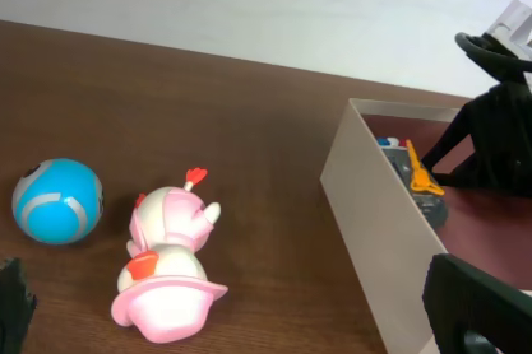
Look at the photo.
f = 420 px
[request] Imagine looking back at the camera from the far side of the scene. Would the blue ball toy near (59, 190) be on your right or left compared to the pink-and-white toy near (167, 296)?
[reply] Right
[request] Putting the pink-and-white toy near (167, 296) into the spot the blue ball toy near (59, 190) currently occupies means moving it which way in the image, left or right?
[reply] Left
